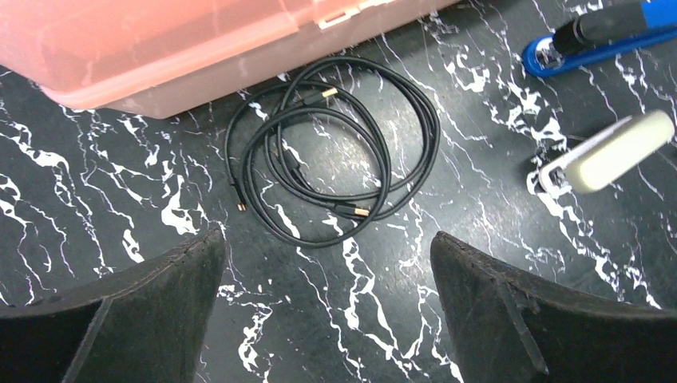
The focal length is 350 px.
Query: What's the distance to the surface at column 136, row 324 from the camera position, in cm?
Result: about 8.3 centimeters
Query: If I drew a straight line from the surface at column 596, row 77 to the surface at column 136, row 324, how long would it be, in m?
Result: about 0.413 meters
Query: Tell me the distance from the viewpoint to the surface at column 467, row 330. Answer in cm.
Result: about 10.9 centimeters
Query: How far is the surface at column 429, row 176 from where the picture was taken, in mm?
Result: about 329 millimeters
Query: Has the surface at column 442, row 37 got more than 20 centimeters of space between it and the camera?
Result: yes
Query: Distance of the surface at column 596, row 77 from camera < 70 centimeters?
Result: yes
